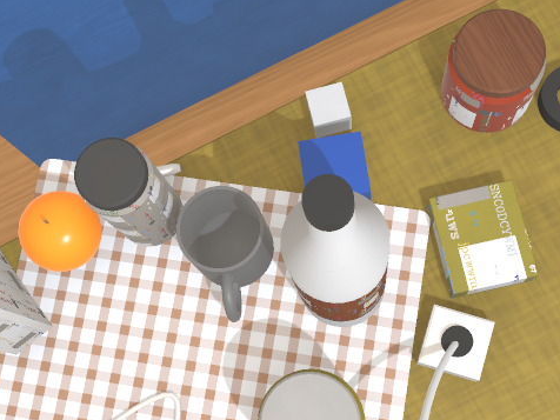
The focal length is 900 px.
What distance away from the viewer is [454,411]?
77.2 centimetres

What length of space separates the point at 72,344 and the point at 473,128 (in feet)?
1.35

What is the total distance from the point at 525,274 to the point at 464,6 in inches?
38.76

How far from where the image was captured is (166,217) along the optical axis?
776mm

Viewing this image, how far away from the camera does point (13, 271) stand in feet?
2.73

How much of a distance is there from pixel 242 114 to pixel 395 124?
822mm

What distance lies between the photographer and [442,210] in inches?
30.95

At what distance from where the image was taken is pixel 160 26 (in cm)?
134.7

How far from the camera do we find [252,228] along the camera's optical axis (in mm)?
820

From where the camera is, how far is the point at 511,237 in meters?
0.78

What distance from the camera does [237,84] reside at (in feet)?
5.42

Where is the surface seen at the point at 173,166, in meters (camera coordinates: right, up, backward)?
(-0.098, 0.040, -0.836)

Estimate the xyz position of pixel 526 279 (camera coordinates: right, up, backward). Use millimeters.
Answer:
(211, -60, -774)

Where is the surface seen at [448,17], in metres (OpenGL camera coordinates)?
(0.305, 0.348, -1.644)

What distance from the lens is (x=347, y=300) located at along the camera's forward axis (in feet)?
2.11
